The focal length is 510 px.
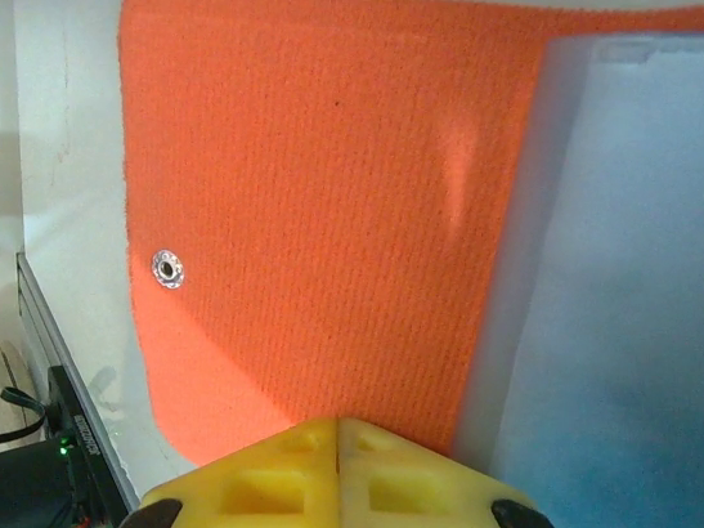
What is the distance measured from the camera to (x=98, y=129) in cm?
25.8

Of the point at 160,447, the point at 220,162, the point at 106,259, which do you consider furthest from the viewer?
the point at 106,259

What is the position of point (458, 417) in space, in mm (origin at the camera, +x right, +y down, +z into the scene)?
(19, 27, 90)

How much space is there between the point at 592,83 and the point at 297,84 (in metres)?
0.05

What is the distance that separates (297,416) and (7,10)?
21.33 inches

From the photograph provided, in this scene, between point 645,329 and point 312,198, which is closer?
point 645,329

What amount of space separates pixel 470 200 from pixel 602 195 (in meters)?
0.02

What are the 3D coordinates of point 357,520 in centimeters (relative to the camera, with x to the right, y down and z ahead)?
(0.1, 3.1, 6.0)

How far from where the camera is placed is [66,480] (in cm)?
31.4

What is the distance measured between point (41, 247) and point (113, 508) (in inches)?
10.03

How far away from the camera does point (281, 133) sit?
0.336ft

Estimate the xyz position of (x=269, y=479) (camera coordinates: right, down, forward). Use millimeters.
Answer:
(-12, 31, 71)

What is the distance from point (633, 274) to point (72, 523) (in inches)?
14.50

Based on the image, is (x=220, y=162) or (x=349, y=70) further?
(x=220, y=162)

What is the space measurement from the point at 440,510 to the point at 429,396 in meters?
0.02

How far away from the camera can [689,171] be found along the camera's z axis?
0.205 ft

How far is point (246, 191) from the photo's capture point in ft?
0.37

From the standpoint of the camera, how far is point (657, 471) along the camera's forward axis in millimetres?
68

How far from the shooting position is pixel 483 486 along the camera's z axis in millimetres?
68

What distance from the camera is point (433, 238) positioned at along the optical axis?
0.280 ft

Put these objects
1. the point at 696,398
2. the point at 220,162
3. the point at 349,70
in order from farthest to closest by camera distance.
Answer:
1. the point at 220,162
2. the point at 349,70
3. the point at 696,398

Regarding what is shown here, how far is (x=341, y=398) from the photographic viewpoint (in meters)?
0.10
